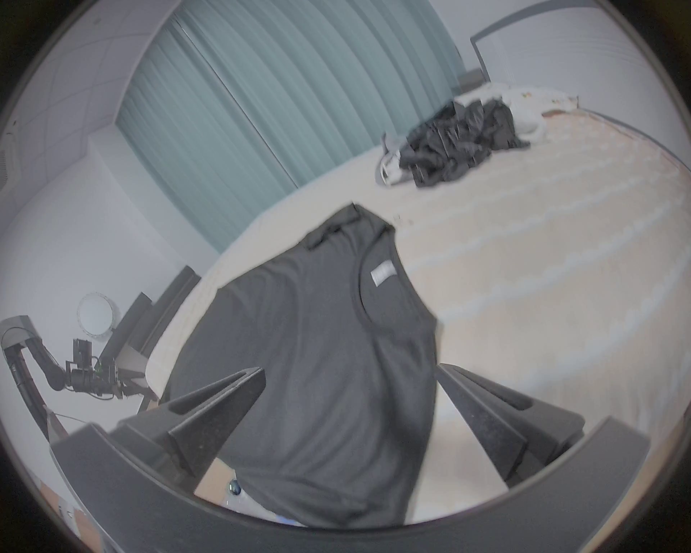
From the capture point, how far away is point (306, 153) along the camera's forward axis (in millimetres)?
1408

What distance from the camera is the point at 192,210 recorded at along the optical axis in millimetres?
1931

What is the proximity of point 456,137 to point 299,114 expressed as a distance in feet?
4.79

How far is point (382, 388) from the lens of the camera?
139 mm

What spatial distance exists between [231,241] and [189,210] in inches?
28.80

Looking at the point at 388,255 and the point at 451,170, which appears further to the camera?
the point at 451,170

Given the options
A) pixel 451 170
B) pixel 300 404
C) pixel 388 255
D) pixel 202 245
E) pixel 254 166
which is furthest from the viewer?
pixel 202 245

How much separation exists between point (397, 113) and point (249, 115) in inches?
48.36

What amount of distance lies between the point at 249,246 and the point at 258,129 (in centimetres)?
127.7

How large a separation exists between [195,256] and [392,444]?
2.90 meters

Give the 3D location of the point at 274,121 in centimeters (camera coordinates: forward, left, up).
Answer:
(121.3, 59.2, 129.9)

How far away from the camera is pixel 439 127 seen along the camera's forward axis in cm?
31.3

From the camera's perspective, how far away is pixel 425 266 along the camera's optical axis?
0.21 meters

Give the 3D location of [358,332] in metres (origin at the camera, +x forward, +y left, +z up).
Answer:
(0.194, -0.014, -0.059)

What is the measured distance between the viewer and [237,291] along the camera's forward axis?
1.513 ft

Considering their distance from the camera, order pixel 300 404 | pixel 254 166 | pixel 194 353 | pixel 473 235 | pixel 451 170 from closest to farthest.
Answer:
pixel 300 404 → pixel 473 235 → pixel 451 170 → pixel 194 353 → pixel 254 166

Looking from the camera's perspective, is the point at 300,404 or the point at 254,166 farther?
the point at 254,166

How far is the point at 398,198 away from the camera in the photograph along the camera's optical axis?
0.36 meters

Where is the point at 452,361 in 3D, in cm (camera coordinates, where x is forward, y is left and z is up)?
(12.8, -8.6, -6.7)

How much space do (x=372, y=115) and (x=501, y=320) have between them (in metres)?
1.62

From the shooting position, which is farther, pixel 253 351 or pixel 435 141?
pixel 435 141

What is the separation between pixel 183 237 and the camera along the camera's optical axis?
1967mm

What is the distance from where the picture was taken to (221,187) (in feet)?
5.53
